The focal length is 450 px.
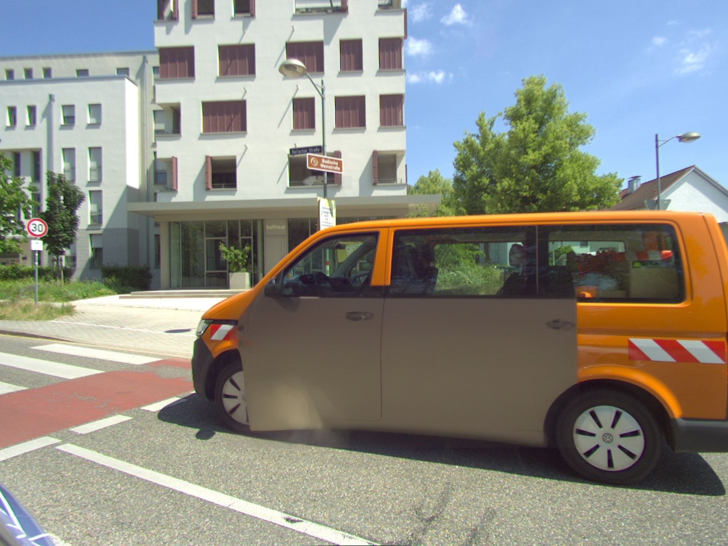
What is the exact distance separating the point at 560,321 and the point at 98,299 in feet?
74.2

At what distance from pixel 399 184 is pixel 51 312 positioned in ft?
51.4

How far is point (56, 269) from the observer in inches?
1043

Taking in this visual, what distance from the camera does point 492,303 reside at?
3.37 m

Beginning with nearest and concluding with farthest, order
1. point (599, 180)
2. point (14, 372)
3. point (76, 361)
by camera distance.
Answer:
point (14, 372) < point (76, 361) < point (599, 180)

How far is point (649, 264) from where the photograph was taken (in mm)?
4045

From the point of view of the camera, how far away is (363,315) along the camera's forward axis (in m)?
3.66

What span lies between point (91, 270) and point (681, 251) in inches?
1335

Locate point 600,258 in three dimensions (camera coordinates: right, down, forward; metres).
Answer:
(1.72, -0.10, 3.31)

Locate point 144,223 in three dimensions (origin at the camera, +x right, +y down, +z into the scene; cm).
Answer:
(-1542, -335, 3171)

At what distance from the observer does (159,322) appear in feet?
41.4

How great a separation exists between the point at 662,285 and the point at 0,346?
1104 centimetres

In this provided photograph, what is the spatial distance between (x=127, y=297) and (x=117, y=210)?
11.0 m

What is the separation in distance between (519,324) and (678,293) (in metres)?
1.14

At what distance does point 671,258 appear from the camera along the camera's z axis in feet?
13.5

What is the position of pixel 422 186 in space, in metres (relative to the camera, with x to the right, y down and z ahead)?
(7.96, -11.46, 62.11)

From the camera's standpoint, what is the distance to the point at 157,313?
1527cm

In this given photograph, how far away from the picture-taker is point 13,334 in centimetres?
1029

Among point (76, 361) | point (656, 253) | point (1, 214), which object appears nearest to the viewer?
point (656, 253)

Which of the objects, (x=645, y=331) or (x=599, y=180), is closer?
(x=645, y=331)

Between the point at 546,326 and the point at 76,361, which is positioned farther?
the point at 76,361

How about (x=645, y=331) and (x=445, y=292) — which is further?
(x=445, y=292)

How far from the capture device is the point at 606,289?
3.17 meters
